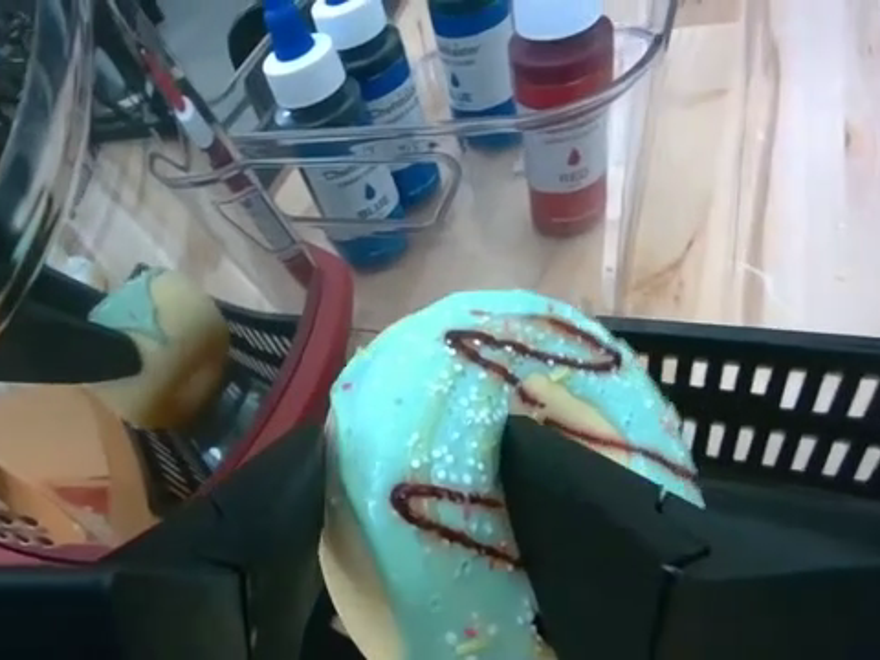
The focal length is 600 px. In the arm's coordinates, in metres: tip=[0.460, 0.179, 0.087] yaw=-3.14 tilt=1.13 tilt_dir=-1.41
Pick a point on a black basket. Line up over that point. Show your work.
Black basket: at (811, 409)
Going straight down, the gripper lands at: (420, 439)
Offset right in the image: about 0.087 m
Offset up in the image: about 0.026 m
Image right, in the arm's axes = (cos(yaw), sin(yaw)) = (cos(-3.14), sin(-3.14)) = (-1.000, -0.002)
Image up, in the arm's axes = (-sin(yaw), cos(yaw)) = (0.002, -1.000)
Move = offset right * image right + offset up * image up = 0.087 * (-1.000, -0.002) + 0.026 * (0.002, -1.000) = (-0.087, -0.026) m
Goal = tip + move = (0.460, 0.179) + (-0.087, -0.026) = (0.373, 0.153) m
Length of the move = sqrt((-0.087)^2 + (-0.026)^2) = 0.091 m
Lined up to begin with (within 0.02 m)? 0.091 >= 0.02, so no
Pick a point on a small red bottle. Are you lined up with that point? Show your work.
Small red bottle: at (563, 39)
Going straight down, the gripper lands at: (420, 439)
Offset right in the image: about 0.058 m
Offset up in the image: about 0.141 m
Image right, in the arm's axes = (cos(yaw), sin(yaw)) = (cos(-3.14), sin(-3.14)) = (-1.000, -0.002)
Image up, in the arm's axes = (-sin(yaw), cos(yaw)) = (0.002, -1.000)
Move = offset right * image right + offset up * image up = 0.058 * (-1.000, -0.002) + 0.141 * (0.002, -1.000) = (-0.058, -0.141) m
Goal = tip + move = (0.460, 0.179) + (-0.058, -0.141) = (0.402, 0.038) m
Length of the move = sqrt((-0.058)^2 + (-0.141)^2) = 0.152 m
Lined up (within 0.02 m)? 0.152 >= 0.02, so no
